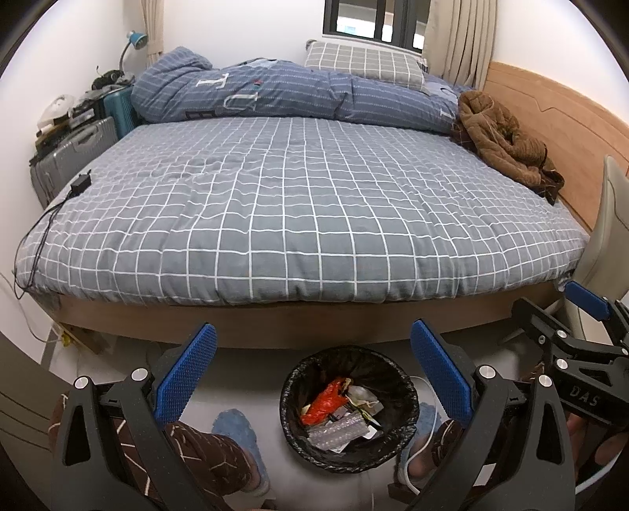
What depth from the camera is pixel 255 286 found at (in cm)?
31.5

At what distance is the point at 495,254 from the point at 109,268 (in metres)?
0.690

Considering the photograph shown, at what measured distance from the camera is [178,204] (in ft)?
1.253

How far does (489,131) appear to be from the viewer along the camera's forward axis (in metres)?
0.725

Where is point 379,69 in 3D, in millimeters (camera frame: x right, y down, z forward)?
(324, -911, 875)

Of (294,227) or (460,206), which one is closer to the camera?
(294,227)

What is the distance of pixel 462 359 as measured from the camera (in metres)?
0.074

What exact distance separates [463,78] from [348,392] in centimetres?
183.9

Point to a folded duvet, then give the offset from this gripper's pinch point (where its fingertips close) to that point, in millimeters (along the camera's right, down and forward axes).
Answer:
[283, 94], offset (-116, -700, 684)

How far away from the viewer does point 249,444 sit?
47.4 cm

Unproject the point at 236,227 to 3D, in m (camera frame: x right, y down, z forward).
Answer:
(-0.112, -0.046, 0.344)

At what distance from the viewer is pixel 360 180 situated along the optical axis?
491mm

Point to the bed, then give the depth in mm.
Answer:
(298, 204), 401 mm

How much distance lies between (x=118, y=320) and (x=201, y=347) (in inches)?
19.60

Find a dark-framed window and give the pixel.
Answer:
(374,19)

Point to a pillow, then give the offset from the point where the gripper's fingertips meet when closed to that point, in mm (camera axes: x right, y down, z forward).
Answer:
[365,65], offset (262, -981, 758)

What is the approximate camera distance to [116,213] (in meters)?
0.345

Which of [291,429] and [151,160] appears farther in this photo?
[151,160]

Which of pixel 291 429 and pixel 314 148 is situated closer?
pixel 291 429

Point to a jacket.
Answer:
(507,142)

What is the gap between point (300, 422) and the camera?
458 mm

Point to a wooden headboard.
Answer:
(550, 117)

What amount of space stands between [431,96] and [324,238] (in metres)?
1.092
